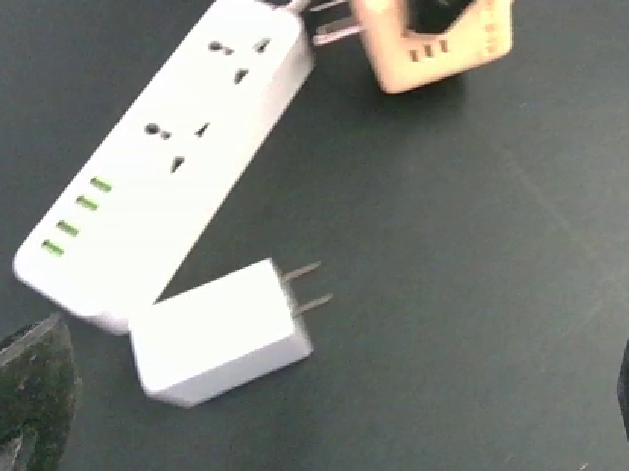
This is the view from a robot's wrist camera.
Of the power strip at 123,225 and the white socket block at 211,339, which is physically wider? the power strip
Regarding the picture, is the power strip down or up from the white socket block at 211,339? up
